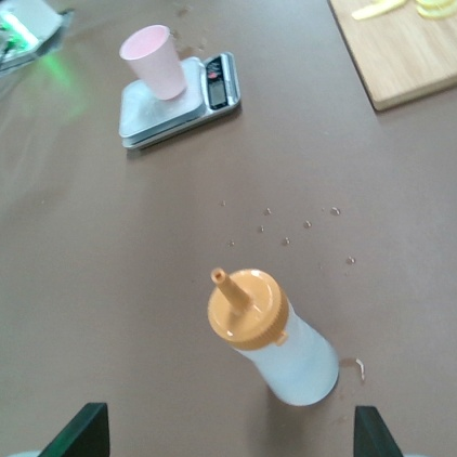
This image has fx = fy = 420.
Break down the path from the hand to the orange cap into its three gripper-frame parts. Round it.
Right by 0 cm, up by 2 cm, forward by 11 cm.
